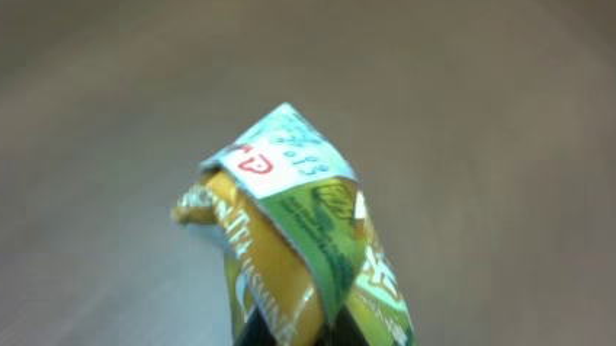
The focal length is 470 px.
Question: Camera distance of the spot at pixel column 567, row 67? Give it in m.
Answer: 0.491

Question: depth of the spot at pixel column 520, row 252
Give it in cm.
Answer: 43.8

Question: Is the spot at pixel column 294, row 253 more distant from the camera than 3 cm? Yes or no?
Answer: Yes.

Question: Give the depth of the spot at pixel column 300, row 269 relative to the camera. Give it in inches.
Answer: 3.1

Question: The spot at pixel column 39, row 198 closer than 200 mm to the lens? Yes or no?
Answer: No.

